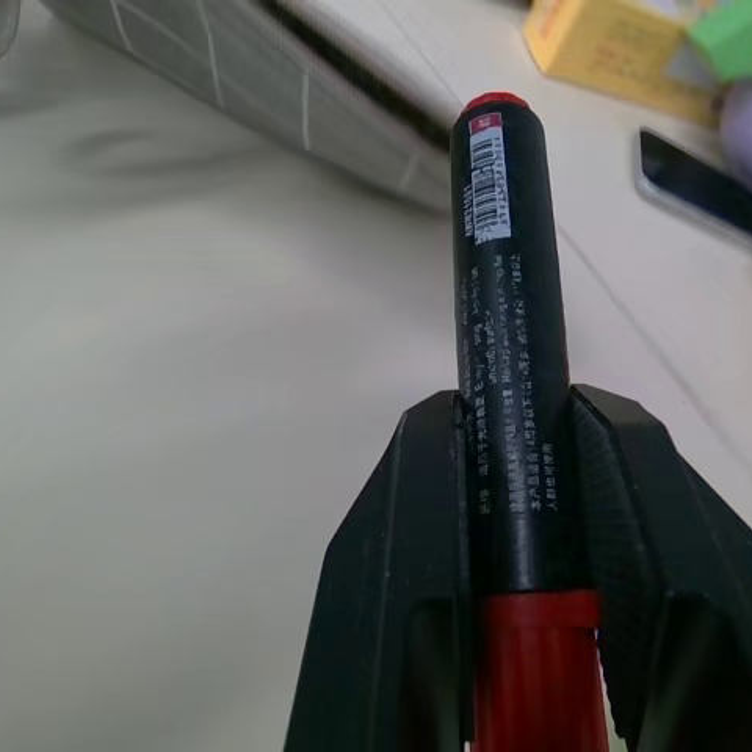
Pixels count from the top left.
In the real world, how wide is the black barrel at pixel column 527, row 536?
0.016 metres.
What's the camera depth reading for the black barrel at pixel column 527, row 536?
0.078 metres.
